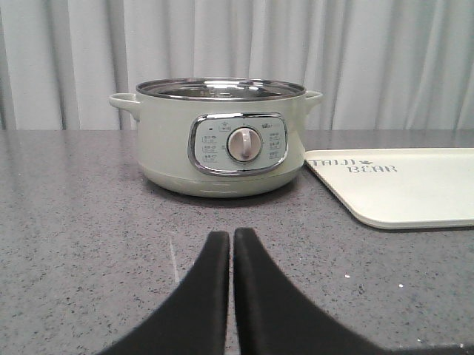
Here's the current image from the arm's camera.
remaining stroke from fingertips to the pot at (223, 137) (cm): 29.9
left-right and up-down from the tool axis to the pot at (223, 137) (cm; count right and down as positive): [-0.2, 5.6]
